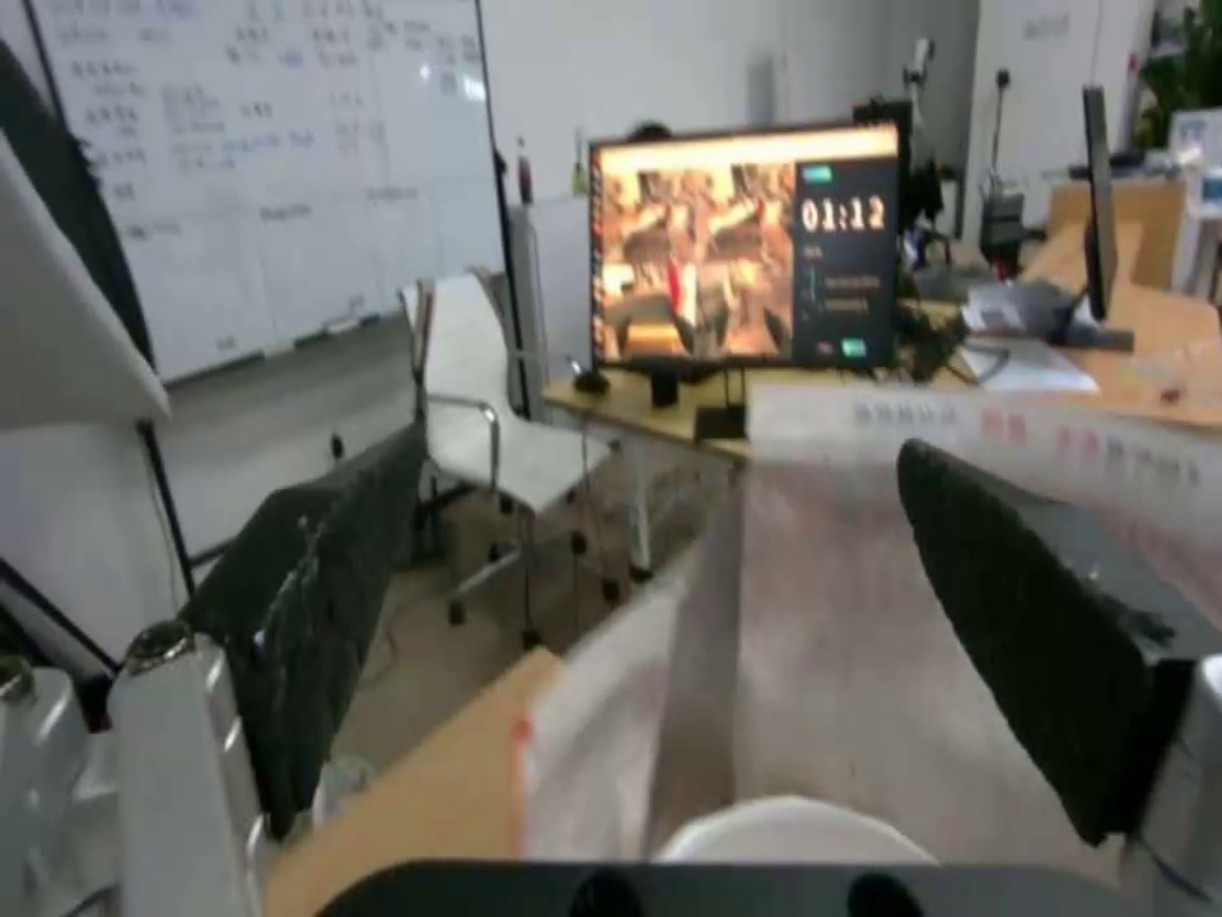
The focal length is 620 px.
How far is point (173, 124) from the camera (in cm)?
215.4
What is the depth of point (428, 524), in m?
3.136
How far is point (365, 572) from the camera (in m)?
0.102
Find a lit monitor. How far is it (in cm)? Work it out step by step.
Pixel: (740, 243)
Endpoints: (589, 245), (896, 245)
Size in pixels = 896 - 589 = 307 px
Real size ≈ 63.1 cm
Distance = focal length · real size / size in pixels = 620 · 63.1 / 307 = 127.4 cm
